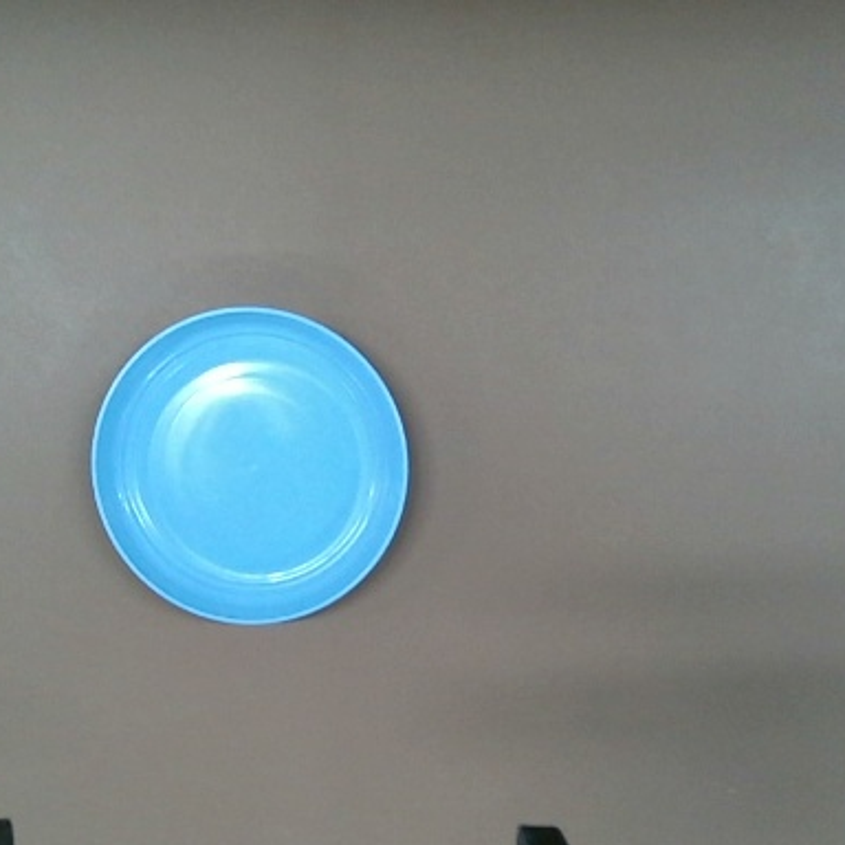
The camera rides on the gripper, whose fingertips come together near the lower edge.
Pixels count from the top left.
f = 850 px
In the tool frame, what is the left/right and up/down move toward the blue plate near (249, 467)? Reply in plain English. The horizontal and vertical correction to target the blue plate near (249, 467) is 0.036 metres to the left and 0.056 metres up.
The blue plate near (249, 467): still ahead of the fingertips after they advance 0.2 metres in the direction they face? Yes
